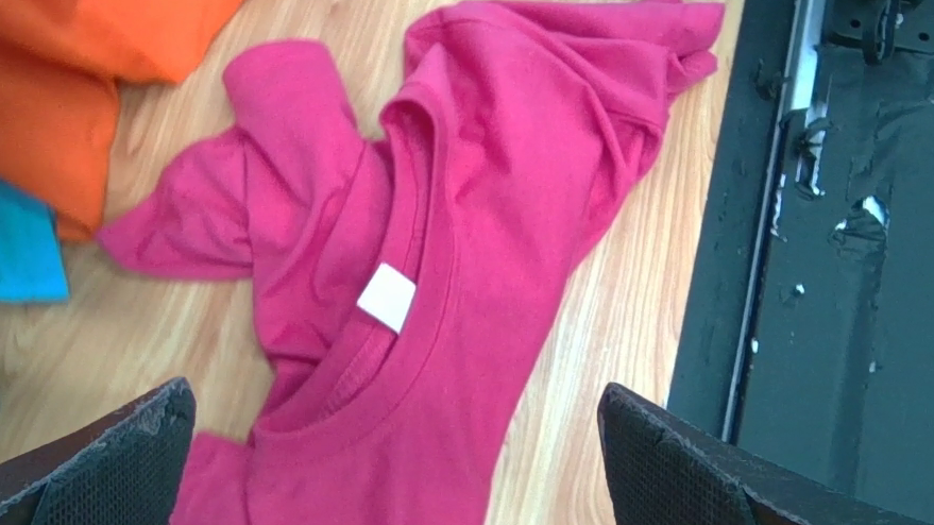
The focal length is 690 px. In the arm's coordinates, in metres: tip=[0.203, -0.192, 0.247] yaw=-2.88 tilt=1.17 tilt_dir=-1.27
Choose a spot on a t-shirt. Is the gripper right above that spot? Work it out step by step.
T-shirt: at (329, 512)
Going straight down, the gripper lands at: (437, 474)
Error right in the picture: about -0.054 m
Error up in the picture: about -0.020 m
Picture right, in the arm's axes = (cos(yaw), sin(yaw)) = (cos(-2.88), sin(-2.88)) = (-0.966, -0.259)
Picture up, in the arm's axes = (-sin(yaw), cos(yaw)) = (0.259, -0.966)
Move = error right * picture right + error up * picture up = -0.054 * (-0.966, -0.259) + (-0.020) * (0.259, -0.966) = (0.047, 0.033) m
Goal = tip + move = (0.203, -0.192) + (0.047, 0.033) = (0.250, -0.159) m
Length of the move = sqrt(0.047^2 + 0.033^2) = 0.057 m
Lined up (within 0.02 m)? 0.057 >= 0.02, so no
